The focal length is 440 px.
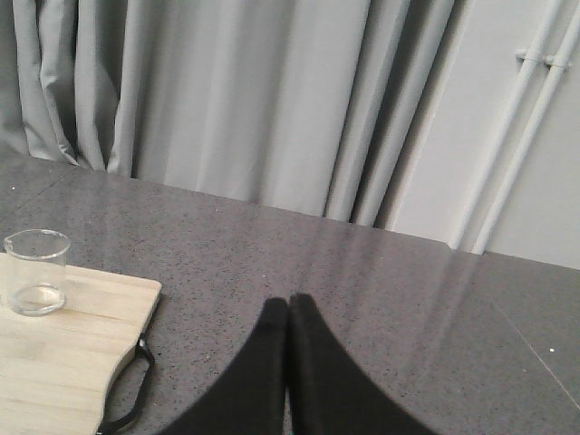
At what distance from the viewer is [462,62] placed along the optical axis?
2.364ft

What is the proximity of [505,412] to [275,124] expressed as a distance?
531 millimetres

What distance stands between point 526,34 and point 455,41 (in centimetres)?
11.1

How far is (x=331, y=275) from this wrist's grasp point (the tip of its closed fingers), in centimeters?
50.4

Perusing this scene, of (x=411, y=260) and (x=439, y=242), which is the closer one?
(x=411, y=260)

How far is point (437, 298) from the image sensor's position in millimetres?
623

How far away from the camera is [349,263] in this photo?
66.3 cm

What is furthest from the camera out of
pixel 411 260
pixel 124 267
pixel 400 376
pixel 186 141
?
pixel 186 141

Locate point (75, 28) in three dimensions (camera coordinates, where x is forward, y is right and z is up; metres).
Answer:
(0.678, -0.329, 0.271)

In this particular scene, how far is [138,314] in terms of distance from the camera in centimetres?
42.1

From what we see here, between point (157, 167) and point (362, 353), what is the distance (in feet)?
1.65

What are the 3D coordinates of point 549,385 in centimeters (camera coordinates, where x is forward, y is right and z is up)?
(49.9, 28.5, -19.8)

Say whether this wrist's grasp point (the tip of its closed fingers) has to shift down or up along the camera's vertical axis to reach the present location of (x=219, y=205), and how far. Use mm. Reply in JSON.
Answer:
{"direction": "up", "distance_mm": 36}

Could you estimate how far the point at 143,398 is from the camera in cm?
35.3

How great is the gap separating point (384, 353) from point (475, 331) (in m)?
0.16

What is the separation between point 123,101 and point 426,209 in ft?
1.81

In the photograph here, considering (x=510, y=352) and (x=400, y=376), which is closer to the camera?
(x=400, y=376)

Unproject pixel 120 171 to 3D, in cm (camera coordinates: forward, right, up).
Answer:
(76.6, -29.8, 6.2)

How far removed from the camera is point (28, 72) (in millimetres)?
691

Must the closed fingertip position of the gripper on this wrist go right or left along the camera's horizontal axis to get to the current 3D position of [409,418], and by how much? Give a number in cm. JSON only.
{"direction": "right", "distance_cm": 1.6}

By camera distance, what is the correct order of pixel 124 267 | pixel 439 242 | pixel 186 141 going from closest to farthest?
pixel 124 267 < pixel 186 141 < pixel 439 242

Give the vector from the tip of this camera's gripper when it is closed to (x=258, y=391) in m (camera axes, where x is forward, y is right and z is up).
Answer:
(-0.044, -0.006, 0.002)

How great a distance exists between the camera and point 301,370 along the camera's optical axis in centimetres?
8.2

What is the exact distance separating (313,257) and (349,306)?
118 millimetres

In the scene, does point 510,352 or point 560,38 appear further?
point 560,38

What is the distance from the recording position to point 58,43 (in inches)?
26.29

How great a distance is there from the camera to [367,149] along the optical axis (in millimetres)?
777
